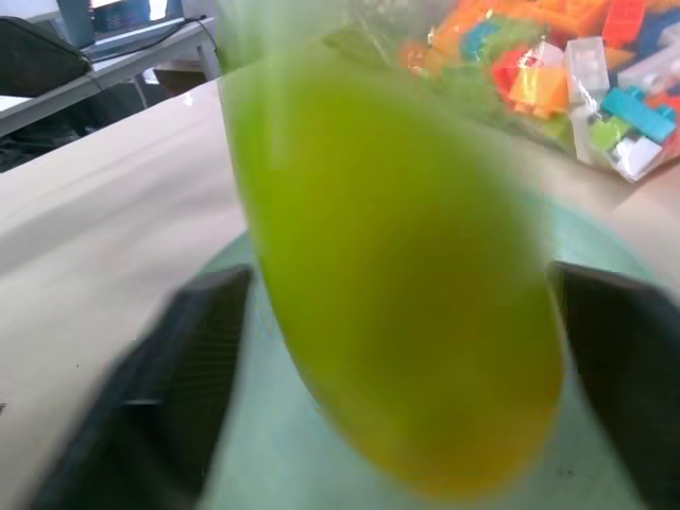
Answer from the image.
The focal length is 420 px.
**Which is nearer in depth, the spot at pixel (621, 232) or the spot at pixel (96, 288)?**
The spot at pixel (621, 232)

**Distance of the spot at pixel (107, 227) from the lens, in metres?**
~0.29 meters

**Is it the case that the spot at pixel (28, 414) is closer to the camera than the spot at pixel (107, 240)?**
Yes

